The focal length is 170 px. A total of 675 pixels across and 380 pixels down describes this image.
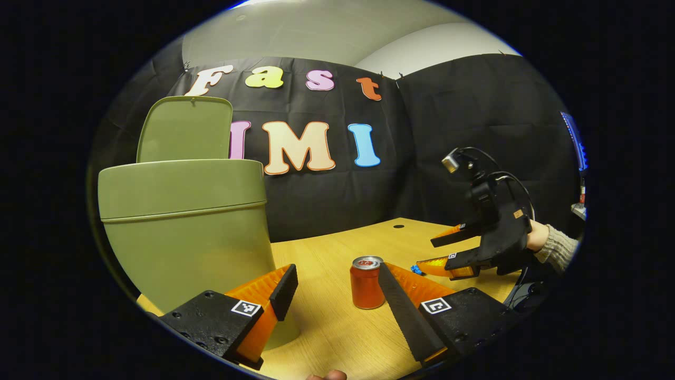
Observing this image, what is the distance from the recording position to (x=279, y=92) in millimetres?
709

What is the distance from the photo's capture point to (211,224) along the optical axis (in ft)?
0.34

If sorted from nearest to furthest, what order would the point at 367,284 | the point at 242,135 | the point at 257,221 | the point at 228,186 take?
the point at 228,186 < the point at 257,221 < the point at 367,284 < the point at 242,135

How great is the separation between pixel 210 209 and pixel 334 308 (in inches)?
10.77

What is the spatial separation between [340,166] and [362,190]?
0.18m

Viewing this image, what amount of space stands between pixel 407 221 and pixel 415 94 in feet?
2.97

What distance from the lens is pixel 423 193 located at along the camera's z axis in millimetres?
835

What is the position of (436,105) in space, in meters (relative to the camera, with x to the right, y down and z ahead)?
(0.601, -0.589, 0.742)

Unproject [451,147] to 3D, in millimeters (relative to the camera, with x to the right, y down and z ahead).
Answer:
(621, -274, 718)

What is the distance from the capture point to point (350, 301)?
0.25 metres

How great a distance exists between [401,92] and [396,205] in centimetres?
86.1

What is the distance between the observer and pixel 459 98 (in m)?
0.66

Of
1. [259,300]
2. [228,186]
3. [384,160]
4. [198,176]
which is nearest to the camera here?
[259,300]

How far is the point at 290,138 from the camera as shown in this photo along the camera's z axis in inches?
28.44

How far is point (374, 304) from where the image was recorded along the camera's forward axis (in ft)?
0.70

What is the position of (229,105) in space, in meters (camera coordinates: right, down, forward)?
(-0.212, -0.193, 0.236)

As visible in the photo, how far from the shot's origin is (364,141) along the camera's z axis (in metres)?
0.86

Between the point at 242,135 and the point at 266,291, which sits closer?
the point at 266,291

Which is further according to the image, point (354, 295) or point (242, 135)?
point (242, 135)

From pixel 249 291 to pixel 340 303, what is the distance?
9.43 inches

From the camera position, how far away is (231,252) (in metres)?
0.12

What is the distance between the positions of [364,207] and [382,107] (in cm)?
74.2

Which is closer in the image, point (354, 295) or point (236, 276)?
point (236, 276)
